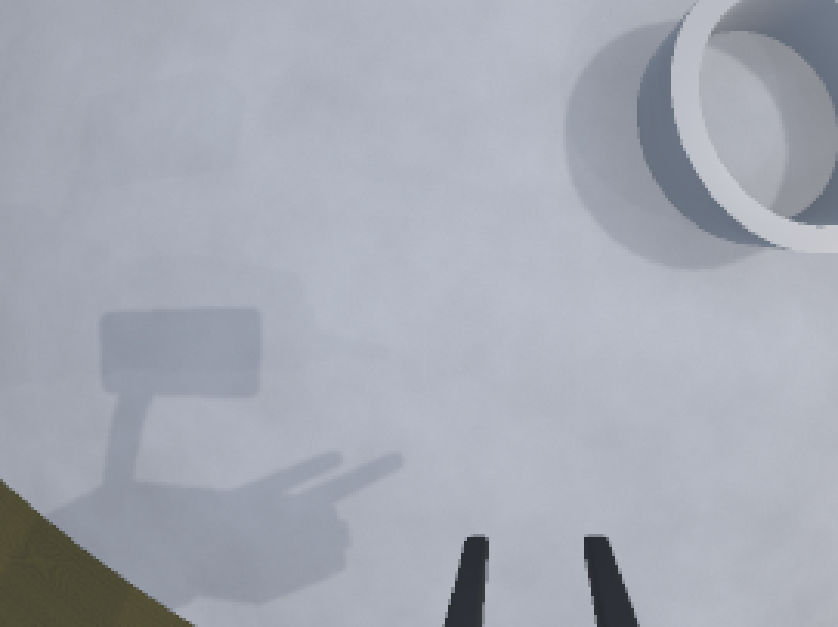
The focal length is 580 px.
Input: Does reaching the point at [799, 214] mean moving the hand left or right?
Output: Pretty sure it's right.
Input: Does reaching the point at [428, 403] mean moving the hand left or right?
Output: Pretty sure it's left.
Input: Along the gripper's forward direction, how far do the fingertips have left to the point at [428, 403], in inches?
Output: About 4.2 inches along the axis.
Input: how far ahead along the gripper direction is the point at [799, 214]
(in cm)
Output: Something like 10.6 centimeters.
